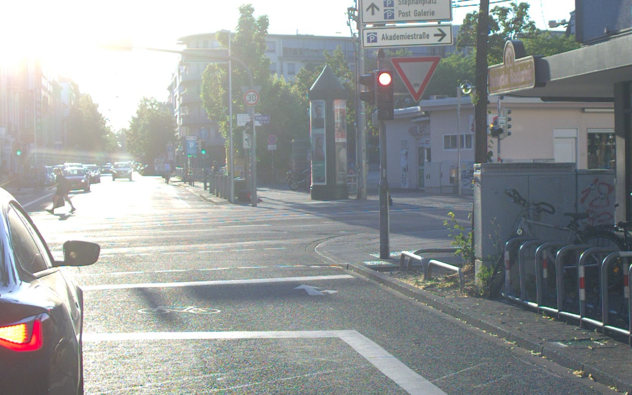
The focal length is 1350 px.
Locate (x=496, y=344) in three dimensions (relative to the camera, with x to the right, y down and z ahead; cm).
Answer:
(160, 130, 1198)

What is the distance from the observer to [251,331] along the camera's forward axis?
12847 mm

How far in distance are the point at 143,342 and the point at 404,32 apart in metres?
11.1

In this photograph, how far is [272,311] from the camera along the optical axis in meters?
14.7

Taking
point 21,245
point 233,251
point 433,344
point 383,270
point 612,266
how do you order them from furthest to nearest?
point 233,251 > point 383,270 > point 612,266 > point 433,344 > point 21,245

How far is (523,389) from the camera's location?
9487 millimetres

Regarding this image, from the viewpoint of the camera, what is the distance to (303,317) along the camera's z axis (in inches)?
551

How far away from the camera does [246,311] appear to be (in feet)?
48.3

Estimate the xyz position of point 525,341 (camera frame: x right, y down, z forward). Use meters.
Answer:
(1.85, 1.26, 11.87)

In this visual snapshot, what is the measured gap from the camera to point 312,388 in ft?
31.3

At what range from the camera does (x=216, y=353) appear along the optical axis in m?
11.4

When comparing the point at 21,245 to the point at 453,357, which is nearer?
the point at 21,245

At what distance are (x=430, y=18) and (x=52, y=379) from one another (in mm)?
17545

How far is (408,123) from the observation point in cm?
6911

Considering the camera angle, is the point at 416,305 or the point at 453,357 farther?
the point at 416,305

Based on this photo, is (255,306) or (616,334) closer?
(616,334)

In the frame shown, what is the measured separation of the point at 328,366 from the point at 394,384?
103cm

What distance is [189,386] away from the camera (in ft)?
31.3

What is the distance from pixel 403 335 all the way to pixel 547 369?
7.53 feet

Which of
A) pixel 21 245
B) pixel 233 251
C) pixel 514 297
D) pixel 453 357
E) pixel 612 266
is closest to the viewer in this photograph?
pixel 21 245

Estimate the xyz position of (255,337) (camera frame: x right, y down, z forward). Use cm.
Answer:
(-55, 128, 1243)

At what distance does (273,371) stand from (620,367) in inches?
103

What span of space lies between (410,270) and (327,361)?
9.26 meters
